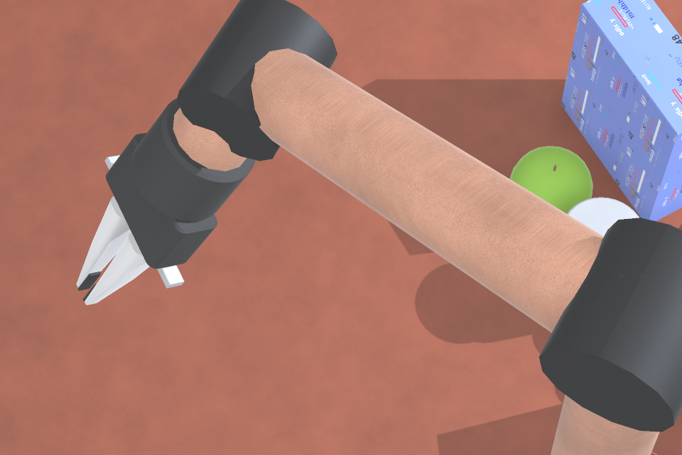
Tell me the distance between the camera and pixel (666, 171). Answer in feet. Return JSON.
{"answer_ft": 5.6}
What's the 3D distance pixel (205, 219) to pixel (560, 173) in feet? Return JSON.
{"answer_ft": 1.9}
What distance separates pixel (666, 171) from pixel (666, 433) in feet? Return JSON.
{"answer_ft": 0.8}
Under 3ft from the camera, pixel (666, 433)? Return JSON.
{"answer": false}
Do you think pixel (560, 173) or pixel (205, 219) is closer to the camera? Return JSON.
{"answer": "pixel (205, 219)"}
I'm checking: pixel (612, 222) further than 4ft from the camera? Return JSON.
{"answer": true}
Can you tell how far pixel (170, 242) is from the camera in feet? Return JSON.
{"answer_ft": 4.2}
If you stretched a string from pixel (130, 330) straight to pixel (612, 222), how long would it be in feet? Return JSON.
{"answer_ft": 1.6}
